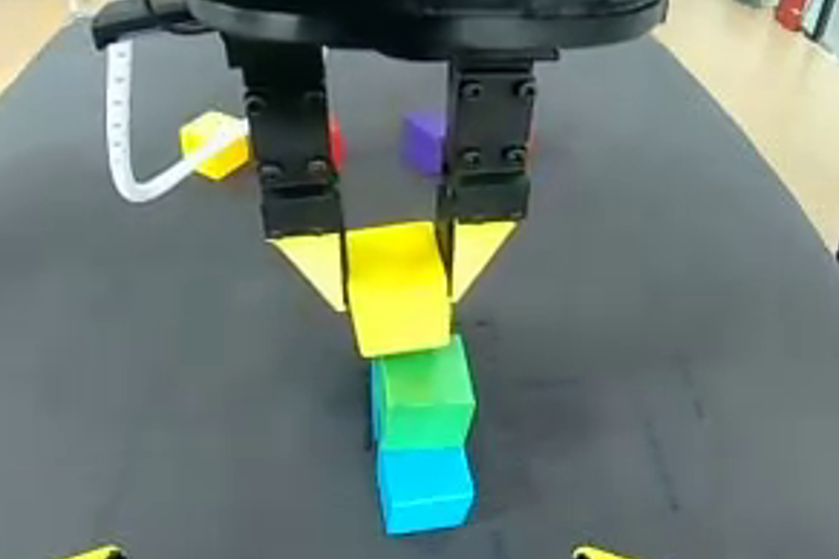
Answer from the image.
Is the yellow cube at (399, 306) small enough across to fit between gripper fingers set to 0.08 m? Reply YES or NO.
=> YES
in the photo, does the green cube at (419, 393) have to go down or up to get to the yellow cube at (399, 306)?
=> up
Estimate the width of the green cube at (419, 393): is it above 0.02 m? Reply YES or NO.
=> YES
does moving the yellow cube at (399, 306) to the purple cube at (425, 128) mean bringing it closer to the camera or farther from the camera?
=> farther
